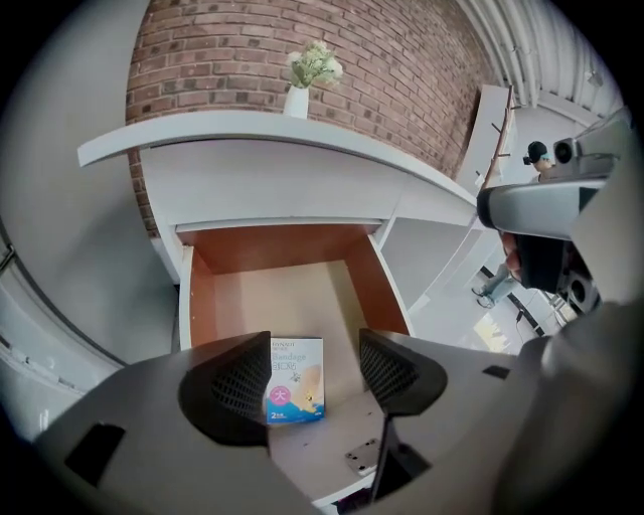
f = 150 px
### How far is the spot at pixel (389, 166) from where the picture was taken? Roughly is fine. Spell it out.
sixteen centimetres

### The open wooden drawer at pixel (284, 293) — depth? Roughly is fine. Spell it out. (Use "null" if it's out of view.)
twenty-six centimetres

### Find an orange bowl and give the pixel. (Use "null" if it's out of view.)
null

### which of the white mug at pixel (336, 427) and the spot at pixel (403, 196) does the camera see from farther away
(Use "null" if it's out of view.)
null

